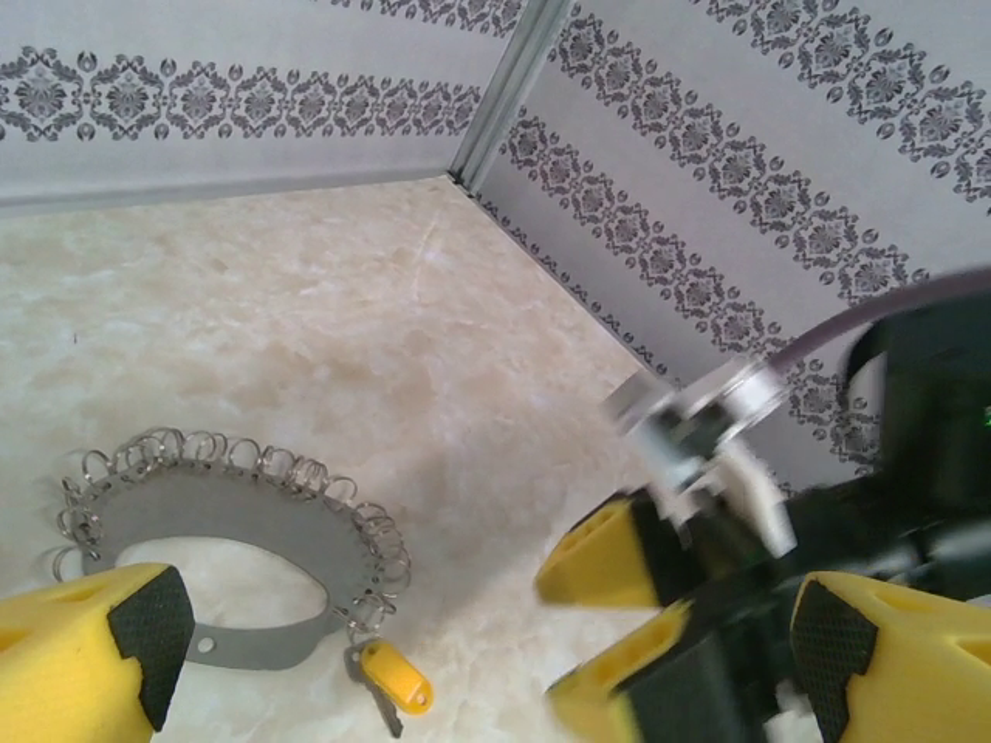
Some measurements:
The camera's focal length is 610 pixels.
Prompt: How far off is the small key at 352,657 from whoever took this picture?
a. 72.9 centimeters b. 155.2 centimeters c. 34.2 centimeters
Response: c. 34.2 centimeters

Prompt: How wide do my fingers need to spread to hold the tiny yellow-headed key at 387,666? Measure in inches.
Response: 0.8 inches

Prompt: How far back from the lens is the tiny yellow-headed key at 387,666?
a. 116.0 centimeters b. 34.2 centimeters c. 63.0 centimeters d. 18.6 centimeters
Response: b. 34.2 centimeters

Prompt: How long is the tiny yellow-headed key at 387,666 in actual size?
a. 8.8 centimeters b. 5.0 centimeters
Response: b. 5.0 centimeters

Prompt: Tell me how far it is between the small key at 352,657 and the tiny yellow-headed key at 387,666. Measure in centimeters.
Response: 2.1 centimeters

